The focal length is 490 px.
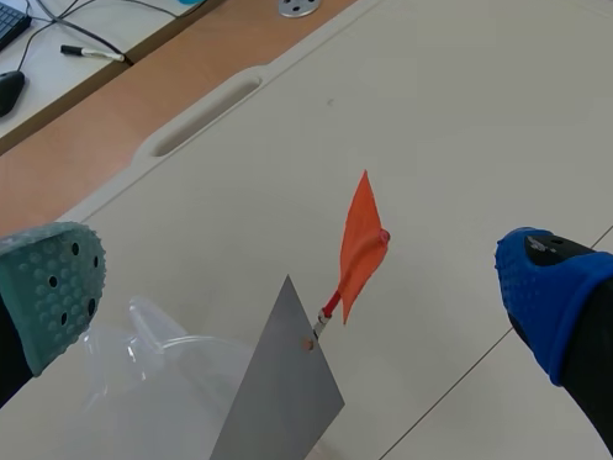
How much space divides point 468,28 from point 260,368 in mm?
311

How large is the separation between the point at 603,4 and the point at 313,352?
0.355 meters

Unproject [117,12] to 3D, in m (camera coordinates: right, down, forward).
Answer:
(-0.340, -0.393, 0.895)

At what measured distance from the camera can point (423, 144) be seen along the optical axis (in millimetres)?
314

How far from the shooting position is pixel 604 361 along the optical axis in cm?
7.9

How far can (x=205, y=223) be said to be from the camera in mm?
326

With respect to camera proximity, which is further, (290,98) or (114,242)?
(290,98)

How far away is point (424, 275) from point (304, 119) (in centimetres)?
15.1

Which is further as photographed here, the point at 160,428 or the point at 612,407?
the point at 160,428

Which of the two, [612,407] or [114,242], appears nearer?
[612,407]

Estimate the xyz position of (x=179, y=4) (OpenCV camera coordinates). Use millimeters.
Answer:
(-222, -397, 864)

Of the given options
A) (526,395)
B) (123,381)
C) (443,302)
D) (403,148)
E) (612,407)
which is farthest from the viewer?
(403,148)

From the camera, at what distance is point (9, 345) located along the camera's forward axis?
0.294 feet

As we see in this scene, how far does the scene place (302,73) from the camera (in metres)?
0.375

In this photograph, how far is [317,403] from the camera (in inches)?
5.41

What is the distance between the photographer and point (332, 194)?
313 millimetres

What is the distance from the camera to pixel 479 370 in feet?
0.773

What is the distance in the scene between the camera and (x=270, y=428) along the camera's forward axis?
16.2cm

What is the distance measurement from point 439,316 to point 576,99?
0.174 metres

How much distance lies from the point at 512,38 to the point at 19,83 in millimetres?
809

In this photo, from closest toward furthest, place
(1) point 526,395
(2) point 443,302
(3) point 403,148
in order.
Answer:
(1) point 526,395, (2) point 443,302, (3) point 403,148

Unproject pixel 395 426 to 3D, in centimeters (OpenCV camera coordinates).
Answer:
(4.4, 9.7, 23.4)

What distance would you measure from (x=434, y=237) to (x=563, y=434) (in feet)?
0.396
